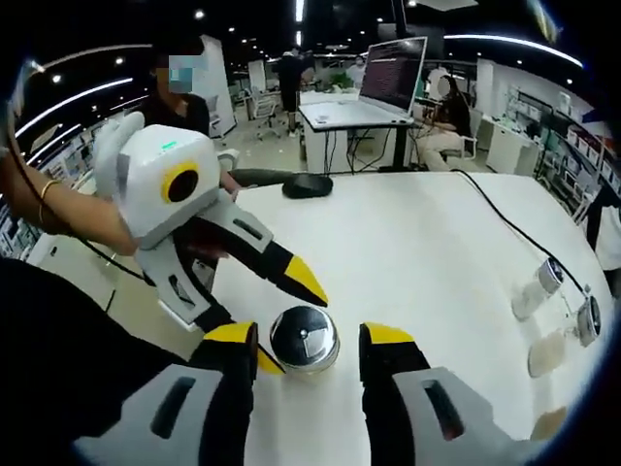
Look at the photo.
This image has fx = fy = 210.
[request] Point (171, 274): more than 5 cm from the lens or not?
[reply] Yes
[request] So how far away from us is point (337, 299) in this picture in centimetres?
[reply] 22.9
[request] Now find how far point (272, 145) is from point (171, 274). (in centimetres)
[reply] 327.2
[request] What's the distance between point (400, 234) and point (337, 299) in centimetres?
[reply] 15.0
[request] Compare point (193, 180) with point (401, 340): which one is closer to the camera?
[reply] point (401, 340)
